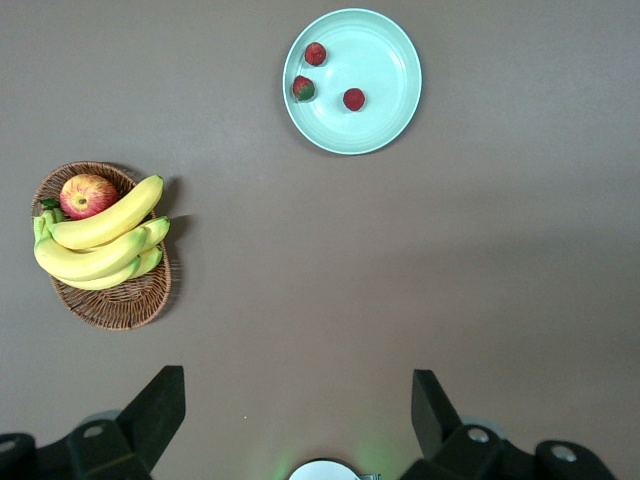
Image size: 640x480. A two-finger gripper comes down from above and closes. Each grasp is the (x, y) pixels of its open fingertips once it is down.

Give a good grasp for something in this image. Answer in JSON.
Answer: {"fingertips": [[336, 97], [370, 104]]}

